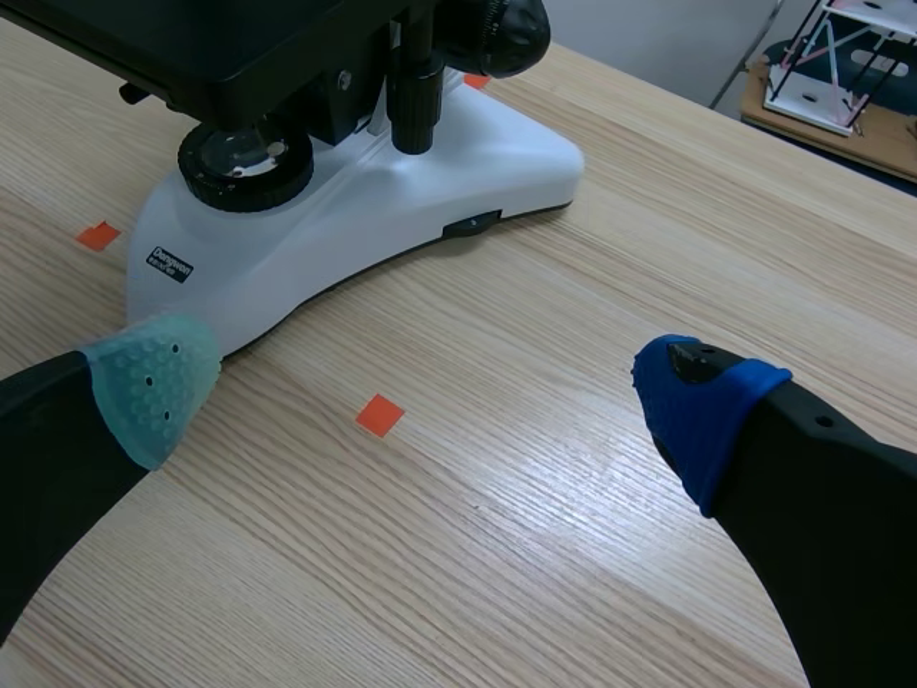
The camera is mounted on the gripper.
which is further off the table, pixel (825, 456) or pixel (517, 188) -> pixel (825, 456)
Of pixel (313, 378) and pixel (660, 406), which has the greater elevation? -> pixel (660, 406)
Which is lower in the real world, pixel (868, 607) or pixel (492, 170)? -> pixel (492, 170)
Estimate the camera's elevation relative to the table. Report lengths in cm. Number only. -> 29.0
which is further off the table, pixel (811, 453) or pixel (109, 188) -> pixel (811, 453)
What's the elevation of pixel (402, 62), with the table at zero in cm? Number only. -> 13.3
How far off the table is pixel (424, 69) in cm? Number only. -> 13.2
